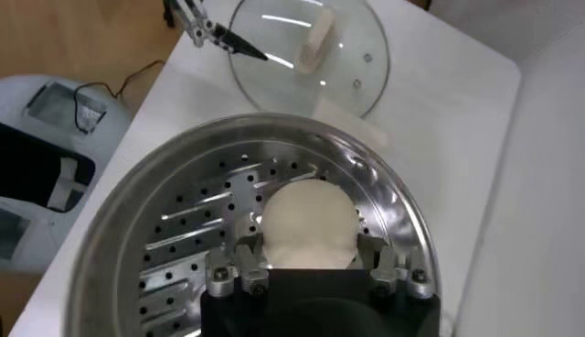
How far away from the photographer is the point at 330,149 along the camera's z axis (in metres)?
0.295

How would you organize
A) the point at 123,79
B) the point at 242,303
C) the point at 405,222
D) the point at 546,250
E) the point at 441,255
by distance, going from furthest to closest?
the point at 123,79 > the point at 441,255 > the point at 546,250 > the point at 405,222 > the point at 242,303

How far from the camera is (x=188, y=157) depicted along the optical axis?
10.91 inches

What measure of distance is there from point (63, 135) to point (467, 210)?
3.537 feet

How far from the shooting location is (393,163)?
509mm

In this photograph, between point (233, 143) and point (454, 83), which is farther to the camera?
point (454, 83)

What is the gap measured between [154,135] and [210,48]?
6.60 inches

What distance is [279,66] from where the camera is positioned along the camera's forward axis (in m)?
0.494

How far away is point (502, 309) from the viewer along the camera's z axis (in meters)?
0.430

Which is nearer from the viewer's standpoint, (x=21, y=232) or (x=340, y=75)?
(x=340, y=75)

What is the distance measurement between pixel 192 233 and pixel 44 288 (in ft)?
0.884

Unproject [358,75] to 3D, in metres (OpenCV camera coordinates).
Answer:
(0.109, -0.163, 0.519)

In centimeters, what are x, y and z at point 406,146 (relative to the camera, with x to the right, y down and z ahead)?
(19.2, -4.0, 51.8)

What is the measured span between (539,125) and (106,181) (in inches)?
27.71

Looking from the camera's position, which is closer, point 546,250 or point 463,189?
point 546,250

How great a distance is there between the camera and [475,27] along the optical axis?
0.882m

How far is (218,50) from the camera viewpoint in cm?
48.6

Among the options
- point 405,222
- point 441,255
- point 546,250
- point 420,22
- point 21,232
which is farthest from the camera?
point 21,232

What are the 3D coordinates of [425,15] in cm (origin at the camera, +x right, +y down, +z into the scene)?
(24.8, -29.5, 56.7)

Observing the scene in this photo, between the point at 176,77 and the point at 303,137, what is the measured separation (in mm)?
287

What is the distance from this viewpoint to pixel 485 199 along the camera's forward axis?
53.2cm

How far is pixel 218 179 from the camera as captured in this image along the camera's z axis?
0.311 meters

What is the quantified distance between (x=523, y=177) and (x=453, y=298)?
0.764ft
